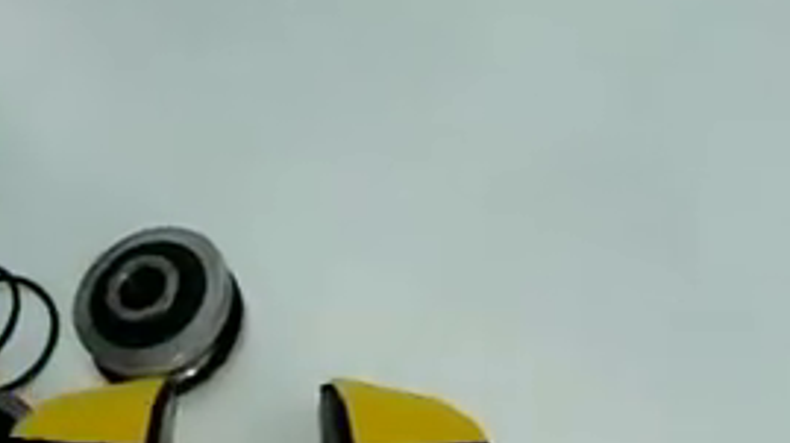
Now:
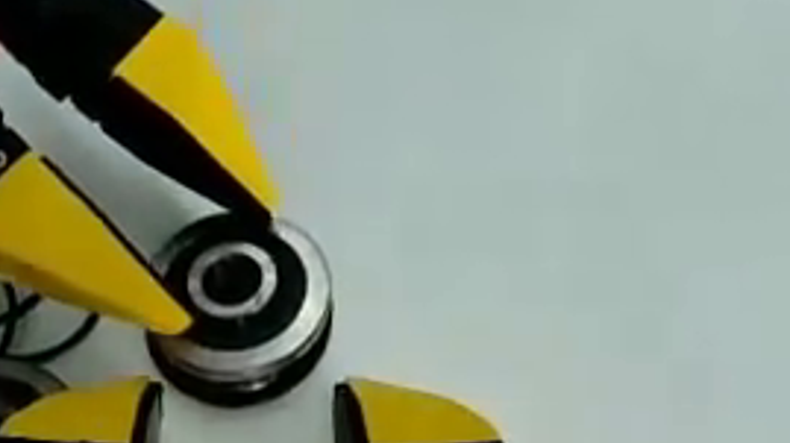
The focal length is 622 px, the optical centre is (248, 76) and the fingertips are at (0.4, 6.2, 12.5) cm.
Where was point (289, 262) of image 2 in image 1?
[189, 264]
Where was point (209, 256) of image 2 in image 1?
[123, 273]
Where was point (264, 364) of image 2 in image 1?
[180, 353]
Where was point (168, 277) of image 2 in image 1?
[92, 297]
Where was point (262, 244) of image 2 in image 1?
[165, 254]
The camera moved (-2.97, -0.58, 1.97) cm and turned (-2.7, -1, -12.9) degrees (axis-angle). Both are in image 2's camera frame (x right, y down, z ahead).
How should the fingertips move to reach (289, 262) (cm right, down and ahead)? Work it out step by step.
Same point in image 1: (189, 264)
Lens distortion: small
Corrected for the turn = (189, 264) rotated by (2.7, 1, 12.9) degrees = (164, 216)
Shift in x = 164 - 289 = -125 px
Pixels from centre = 164 - 248 = -84 px
Depth = (focal length × move right - pixels from centre × move ahead) / shift = (622 × (-2.97) - (-84) × 1.97) / (-125) = (-1847.34 - (-165.48)) / (-125) = -1681.86 / (-125) = 13.5 cm
Right of the camera ≈ 0.9 cm
Down from the camera ≈ 4.2 cm
Offset = (right, down, depth) - fingertips = (0.9, 4.2, 13.5) - (0.4, 6.2, 12.5) = (0.5, -2.0, 1.0) cm
Is that point where the fingertips would close? no
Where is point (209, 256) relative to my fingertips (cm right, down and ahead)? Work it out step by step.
Same point in image 1: (123, 273)
Lens distortion: small
Corrected for the turn = (123, 273) rotated by (2.7, 1, 12.9) degrees = (99, 210)
Shift in x = 99 - 209 = -110 px
Pixels from centre = 99 - 248 = -149 px
Depth = (focal length × move right - pixels from centre × move ahead) / shift = (622 × (-2.97) - (-149) × 1.97) / (-110) = (-1847.34 - (-293.53)) / (-110) = -1553.81 / (-110) = 14.1 cm
Right of the camera ≈ -0.9 cm
Down from the camera ≈ 4.3 cm
Offset = (right, down, depth) - fingertips = (-0.9, 4.3, 14.1) - (0.4, 6.2, 12.5) = (-1.3, -1.9, 1.6) cm
Is that point where the fingertips would close? no
